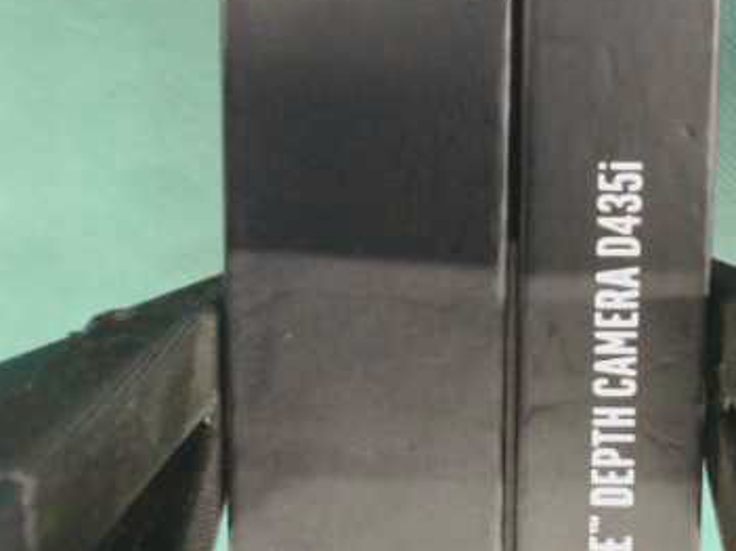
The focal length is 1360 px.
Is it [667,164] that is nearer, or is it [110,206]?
[667,164]

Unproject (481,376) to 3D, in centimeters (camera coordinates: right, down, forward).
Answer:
(1.0, 0.9, 12.4)

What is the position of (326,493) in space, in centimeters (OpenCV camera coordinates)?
(-0.4, 2.0, 12.7)

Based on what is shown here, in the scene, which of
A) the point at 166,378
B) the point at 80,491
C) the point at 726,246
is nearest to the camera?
the point at 80,491

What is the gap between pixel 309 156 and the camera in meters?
0.120

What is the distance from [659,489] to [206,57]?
15.5 centimetres

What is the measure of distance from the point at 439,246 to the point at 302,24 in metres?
0.023

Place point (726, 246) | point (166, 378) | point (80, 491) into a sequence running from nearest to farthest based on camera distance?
point (80, 491)
point (166, 378)
point (726, 246)

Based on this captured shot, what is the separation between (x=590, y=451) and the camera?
0.126 meters

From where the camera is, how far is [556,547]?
12.8 centimetres

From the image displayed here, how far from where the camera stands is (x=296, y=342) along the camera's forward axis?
125mm

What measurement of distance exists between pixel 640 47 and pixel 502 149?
0.015m

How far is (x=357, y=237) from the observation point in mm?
121

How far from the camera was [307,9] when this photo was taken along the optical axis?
0.379 ft

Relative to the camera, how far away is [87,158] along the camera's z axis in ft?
0.885

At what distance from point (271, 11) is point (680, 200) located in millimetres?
39

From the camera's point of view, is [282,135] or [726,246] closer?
[282,135]

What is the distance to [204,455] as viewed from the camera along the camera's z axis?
0.144 meters

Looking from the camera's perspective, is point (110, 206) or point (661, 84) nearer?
point (661, 84)

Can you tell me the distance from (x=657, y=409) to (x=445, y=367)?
20mm

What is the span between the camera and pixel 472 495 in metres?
0.127

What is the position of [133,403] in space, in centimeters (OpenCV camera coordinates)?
(-2.0, 1.1, 12.0)

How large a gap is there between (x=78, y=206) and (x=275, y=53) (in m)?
0.165
